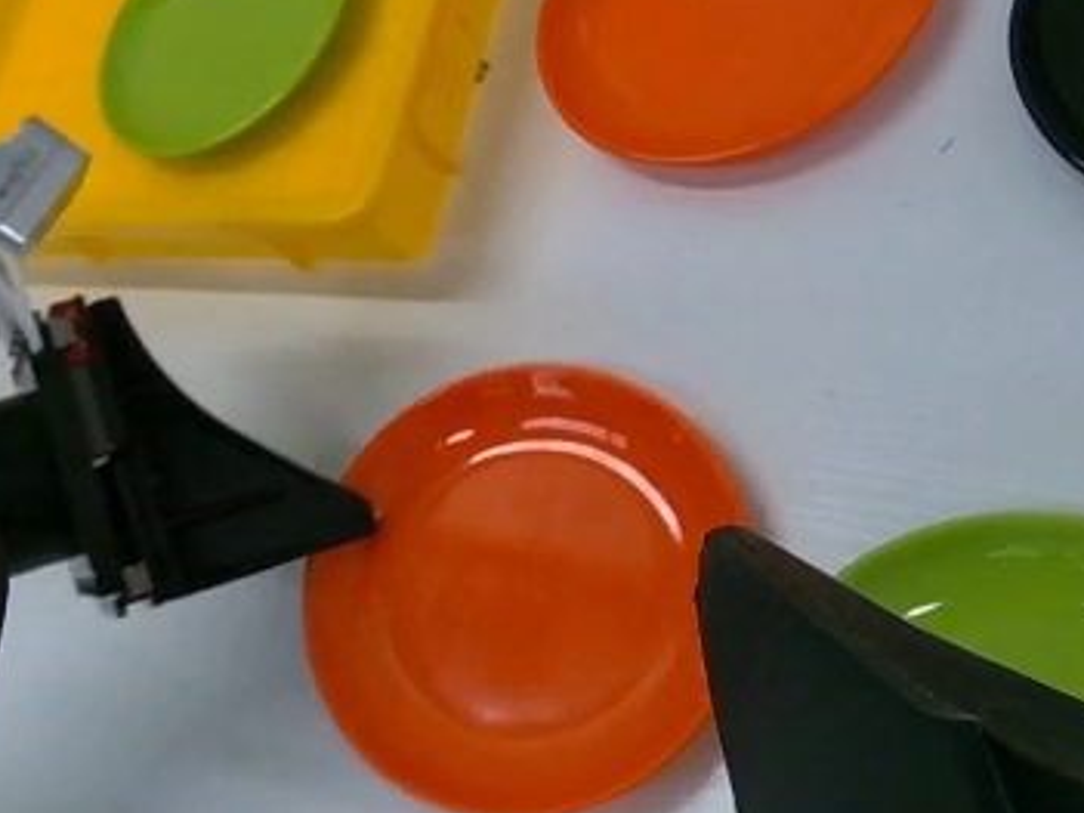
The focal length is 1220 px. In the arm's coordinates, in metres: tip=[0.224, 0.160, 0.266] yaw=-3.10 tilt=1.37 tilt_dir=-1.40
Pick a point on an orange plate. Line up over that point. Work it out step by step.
Orange plate: at (504, 644)
Going straight down, the gripper lands at: (845, 808)
Error right in the image ~ -0.100 m
Error up in the image ~ 0.058 m
Image right, in the arm's axes = (cos(yaw), sin(yaw)) = (cos(-3.10), sin(-3.10)) = (-0.999, -0.042)
Image up, in the arm's axes = (-sin(yaw), cos(yaw)) = (0.042, -0.999)
Move = error right * image right + error up * image up = -0.100 * (-0.999, -0.042) + 0.058 * (0.042, -0.999) = (0.102, -0.054) m
New position = tip + move = (0.224, 0.160) + (0.102, -0.054) = (0.326, 0.106) m
Length of the move = sqrt(0.102**2 + (-0.054)**2) = 0.115 m
Lined up to begin with (within 0.02 m)? 0.115 >= 0.02, so no
